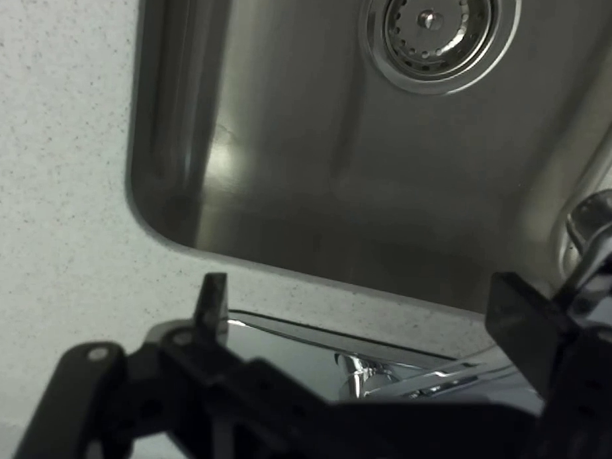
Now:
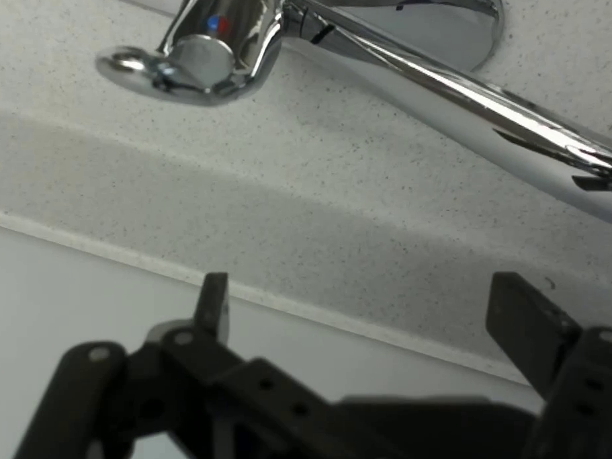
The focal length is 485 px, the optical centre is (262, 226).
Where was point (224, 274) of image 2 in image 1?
on the gripper
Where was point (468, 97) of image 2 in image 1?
out of view
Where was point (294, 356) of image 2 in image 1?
out of view
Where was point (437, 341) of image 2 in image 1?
out of view
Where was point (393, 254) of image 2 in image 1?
out of view
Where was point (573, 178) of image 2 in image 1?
out of view
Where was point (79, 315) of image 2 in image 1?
out of view
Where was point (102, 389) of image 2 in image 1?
on the gripper
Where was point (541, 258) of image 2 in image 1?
out of view
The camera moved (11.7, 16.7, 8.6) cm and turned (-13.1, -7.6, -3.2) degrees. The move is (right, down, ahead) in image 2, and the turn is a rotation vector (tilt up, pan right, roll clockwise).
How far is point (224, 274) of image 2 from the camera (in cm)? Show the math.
Match in image 1: it moves with the camera, so can't triangulate
Depth ≈ 15.0 cm
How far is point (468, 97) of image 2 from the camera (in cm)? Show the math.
Match in image 1: out of view, so can't triangulate
Depth ≈ 18.7 cm
